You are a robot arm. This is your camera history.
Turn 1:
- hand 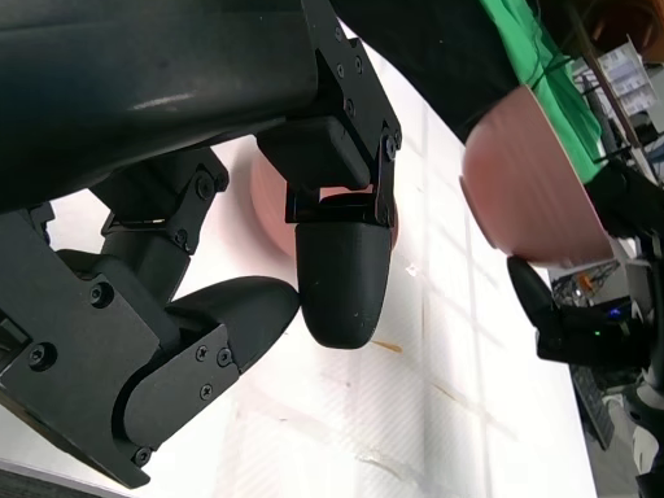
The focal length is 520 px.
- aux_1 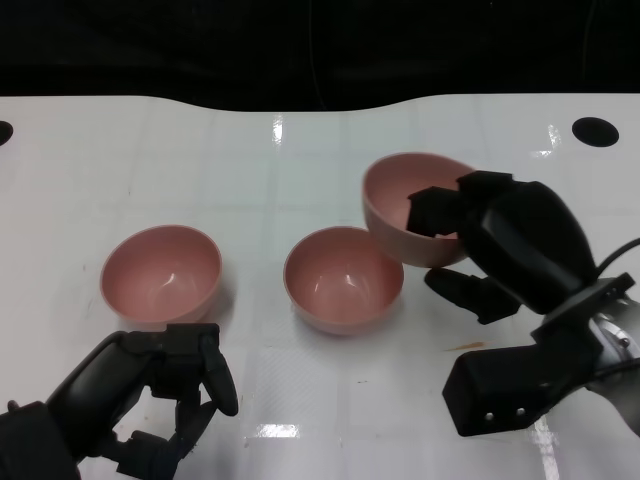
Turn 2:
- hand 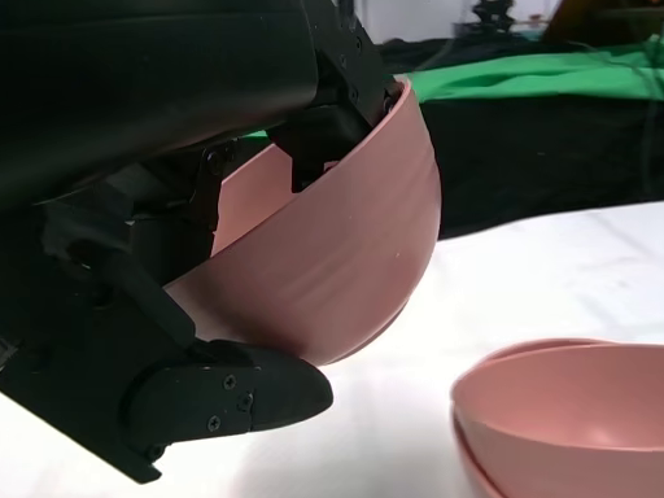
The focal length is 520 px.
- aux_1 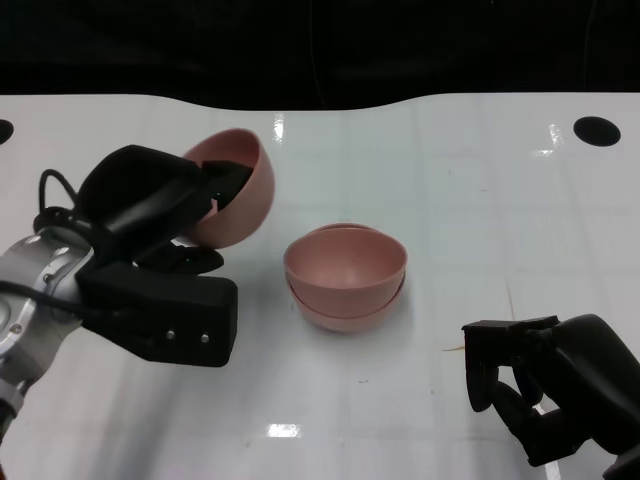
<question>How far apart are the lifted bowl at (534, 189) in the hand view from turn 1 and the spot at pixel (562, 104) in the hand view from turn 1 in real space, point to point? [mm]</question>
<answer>854 millimeters</answer>
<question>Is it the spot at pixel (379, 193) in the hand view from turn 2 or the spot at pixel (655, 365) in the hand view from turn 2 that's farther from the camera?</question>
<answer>the spot at pixel (655, 365) in the hand view from turn 2</answer>
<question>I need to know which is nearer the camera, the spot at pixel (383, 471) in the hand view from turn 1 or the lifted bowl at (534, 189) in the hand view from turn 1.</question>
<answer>the lifted bowl at (534, 189) in the hand view from turn 1</answer>
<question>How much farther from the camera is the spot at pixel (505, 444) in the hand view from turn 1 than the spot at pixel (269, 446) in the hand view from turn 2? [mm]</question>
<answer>207 millimeters</answer>
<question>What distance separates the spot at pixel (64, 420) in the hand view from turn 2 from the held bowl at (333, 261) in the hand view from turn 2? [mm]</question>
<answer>63 millimeters</answer>
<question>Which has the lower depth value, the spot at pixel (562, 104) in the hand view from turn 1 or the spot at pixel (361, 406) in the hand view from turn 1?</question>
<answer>the spot at pixel (361, 406) in the hand view from turn 1</answer>
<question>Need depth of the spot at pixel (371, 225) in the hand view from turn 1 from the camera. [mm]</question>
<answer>137 millimeters</answer>
